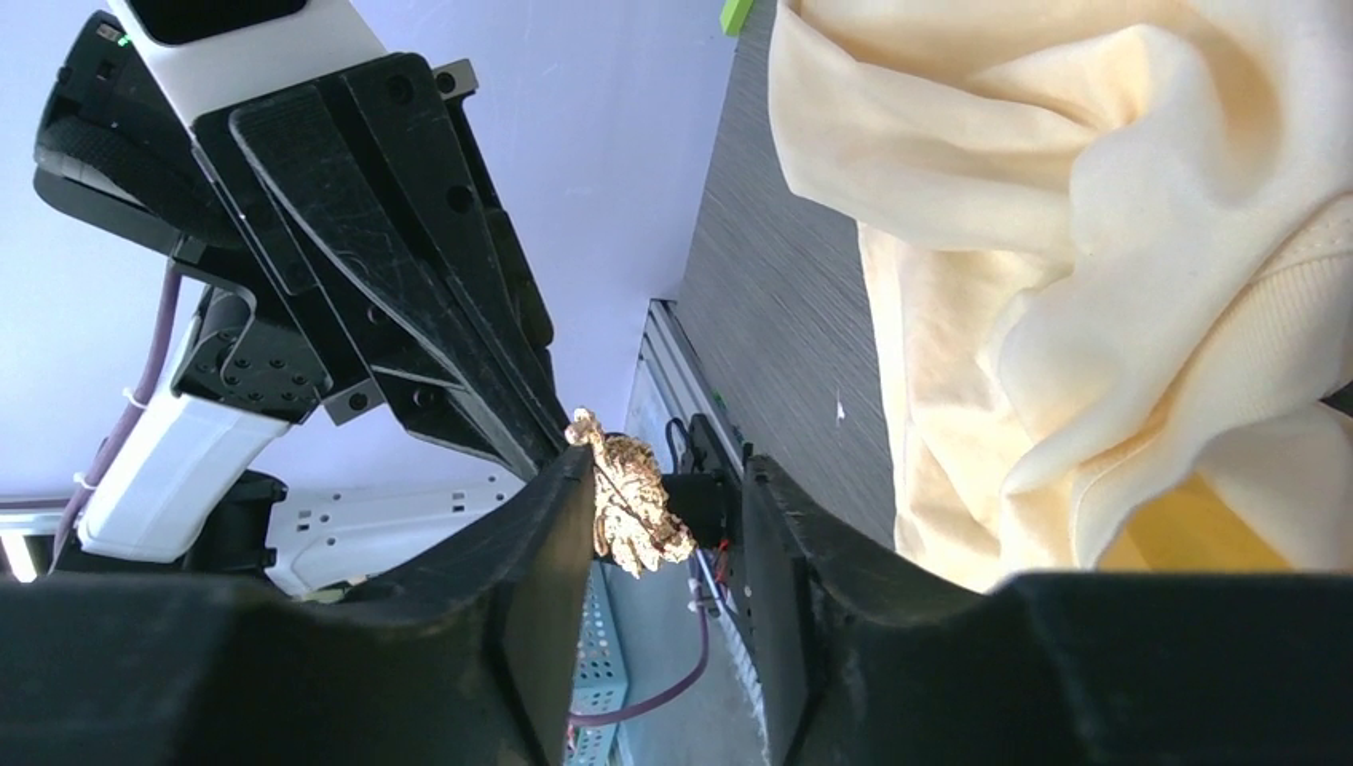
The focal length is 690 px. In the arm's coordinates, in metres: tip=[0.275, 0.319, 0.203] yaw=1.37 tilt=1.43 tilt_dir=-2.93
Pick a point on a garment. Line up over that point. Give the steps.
Garment: at (1055, 455)
Spot straight below the gripper: (1062, 485)
Gap right in the image ≈ 0.005 m
Gap up in the image ≈ 0.007 m
Image right, in the arm's axes = (cos(yaw), sin(yaw)) = (cos(1.37), sin(1.37)) = (0.199, 0.980)
Image up, in the arm's axes = (-sin(yaw), cos(yaw)) = (-0.980, 0.199)
Move = gap right × image right + gap up × image up = 0.005 × (0.199, 0.980) + 0.007 × (-0.980, 0.199) = (-0.006, 0.006) m
Target = tip + move = (0.275, 0.319) + (-0.006, 0.006) = (0.269, 0.325) m
Distance to move = √((-0.006)² + 0.006²) = 0.008 m
Lined up to begin with (within 0.02 m)? 0.008 < 0.02, so yes
